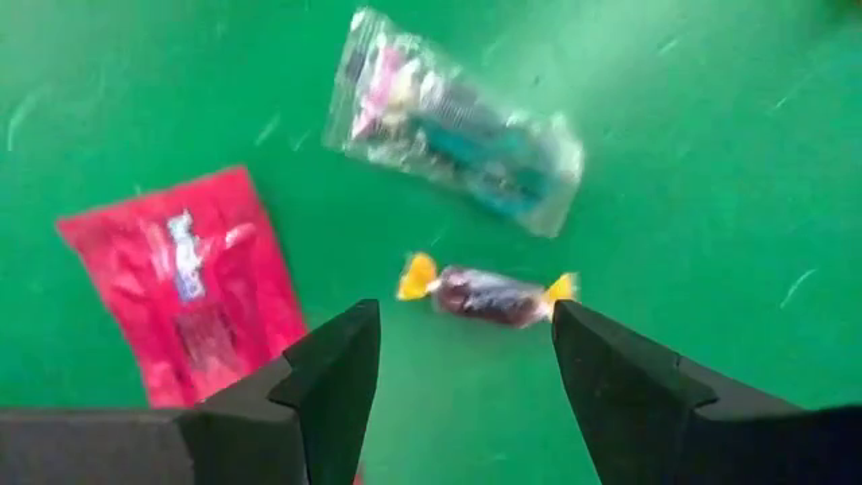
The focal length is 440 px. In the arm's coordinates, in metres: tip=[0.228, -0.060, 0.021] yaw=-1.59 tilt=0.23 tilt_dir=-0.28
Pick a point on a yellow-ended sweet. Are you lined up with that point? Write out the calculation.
Yellow-ended sweet: at (488, 293)
Spot straight below the gripper: (458, 291)
Offset right in the image ≈ 0.010 m
Offset up in the image ≈ -0.001 m
Image right, in the arm's axes = (cos(yaw), sin(yaw)) = (cos(-1.59), sin(-1.59)) = (-0.019, -1.000)
Image up, in the arm's axes = (-sin(yaw), cos(yaw)) = (1.000, -0.019)
Move = offset right × image right + offset up × image up = 0.010 × (-0.019, -1.000) + (-0.001) × (1.000, -0.019) = (-0.001, -0.010) m
New position = tip + move = (0.228, -0.060) + (-0.001, -0.010) = (0.227, -0.070) m
Distance to move = √((-0.001)² + (-0.010)²) = 0.010 m
Lined up (within 0.02 m)? 0.010 < 0.02, so yes
